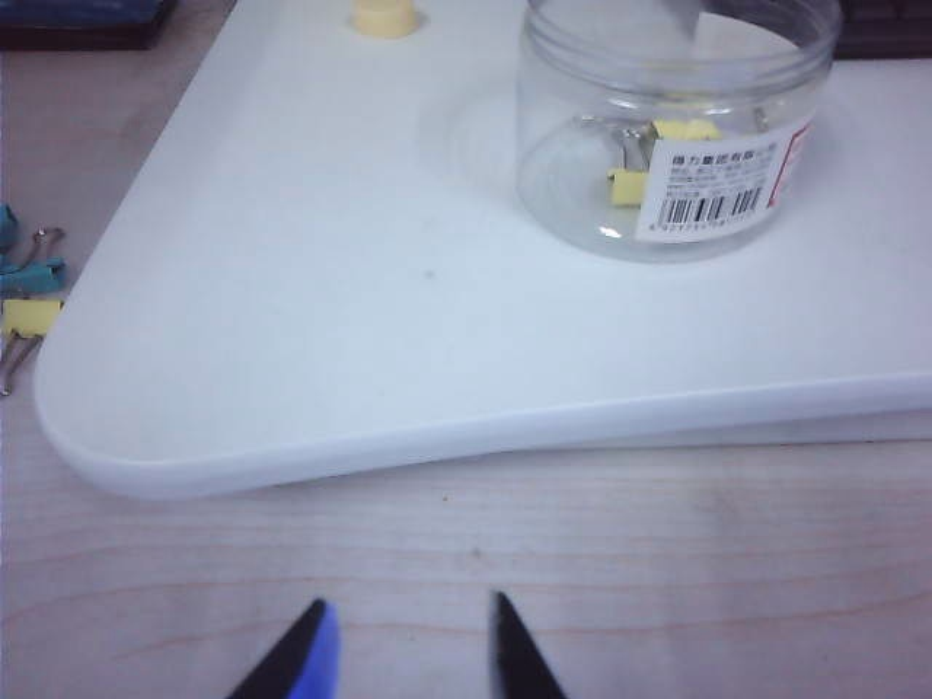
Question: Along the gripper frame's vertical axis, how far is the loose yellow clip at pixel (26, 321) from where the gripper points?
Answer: down: 4.6 centimeters

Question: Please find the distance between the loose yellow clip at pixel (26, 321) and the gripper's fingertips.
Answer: 26.6 centimeters

